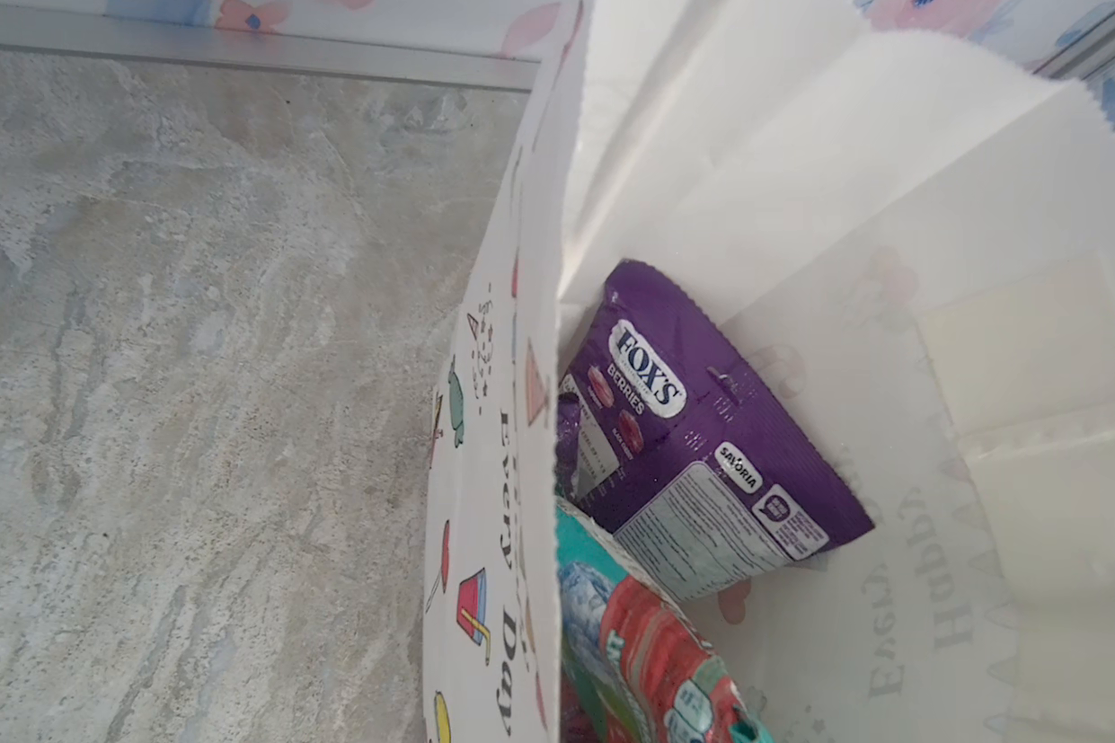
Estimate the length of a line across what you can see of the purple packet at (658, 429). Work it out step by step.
Real span ≈ 10.5 cm
Edges: (582, 341), (776, 567)
Apparent span = √((776 - 582)² + (567 - 341)²) = 298 px
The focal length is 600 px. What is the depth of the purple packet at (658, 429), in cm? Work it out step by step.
Depth = focal length · real span / apparent span = 600 · 10.5 / 298 = 21.1 cm
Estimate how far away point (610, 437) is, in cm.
22.5
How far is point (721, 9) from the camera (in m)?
0.111
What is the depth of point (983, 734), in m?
0.169
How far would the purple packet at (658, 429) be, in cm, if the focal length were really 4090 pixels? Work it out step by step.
Depth = focal length · real span / apparent span = 4090 · 10.5 / 298 = 144.1 cm
